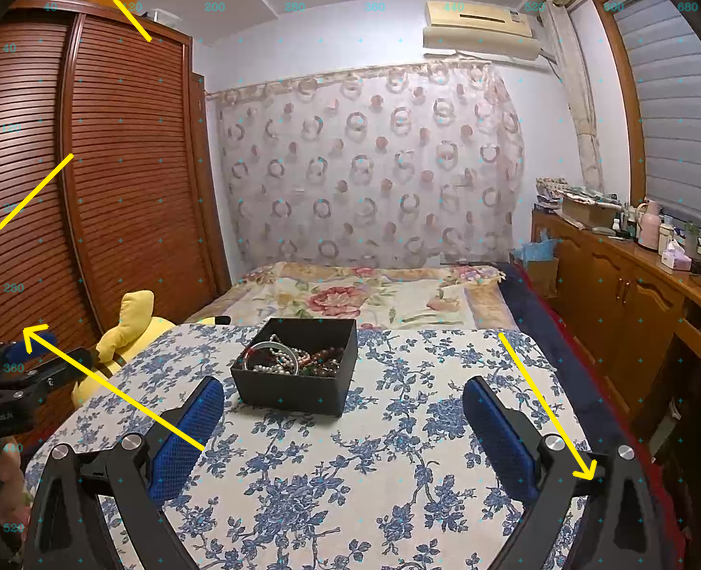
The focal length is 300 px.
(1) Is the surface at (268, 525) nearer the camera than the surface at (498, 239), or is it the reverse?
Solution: The surface at (268, 525) is the nearer one.
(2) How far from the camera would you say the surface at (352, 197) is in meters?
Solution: Close to 2.11 metres.
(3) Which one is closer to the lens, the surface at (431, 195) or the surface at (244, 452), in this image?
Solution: Pretty sure it's the surface at (244, 452).
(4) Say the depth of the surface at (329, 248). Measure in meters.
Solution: About 2.27 metres.
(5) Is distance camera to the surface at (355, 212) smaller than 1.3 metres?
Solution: No.
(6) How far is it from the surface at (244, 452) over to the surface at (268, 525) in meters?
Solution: It's about 0.09 metres.
